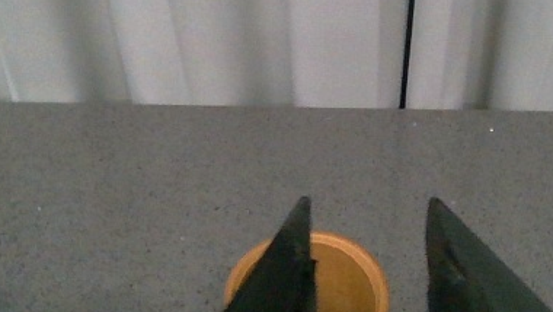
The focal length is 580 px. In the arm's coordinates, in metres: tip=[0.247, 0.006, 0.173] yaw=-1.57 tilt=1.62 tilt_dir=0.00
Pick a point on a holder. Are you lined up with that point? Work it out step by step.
Holder: at (345, 301)
Going straight down, the gripper lands: below the picture
Gap right in the picture ≈ 0.006 m
Gap up in the picture ≈ 0.153 m
Picture right, in the arm's axes = (cos(yaw), sin(yaw)) = (cos(-1.57), sin(-1.57)) = (0.001, -1.000)
Picture up, in the arm's axes = (-sin(yaw), cos(yaw)) = (1.000, 0.001)
Move = gap right * picture right + gap up * picture up = 0.006 * (0.001, -1.000) + 0.153 * (1.000, 0.001) = (0.153, -0.006) m
Target = tip + move = (0.247, 0.006) + (0.153, -0.006) = (0.400, 0.000) m
Distance to move = sqrt(0.153^2 + (-0.006)^2) = 0.153 m
Lined up (within 0.02 m)? 0.153 >= 0.02, so no
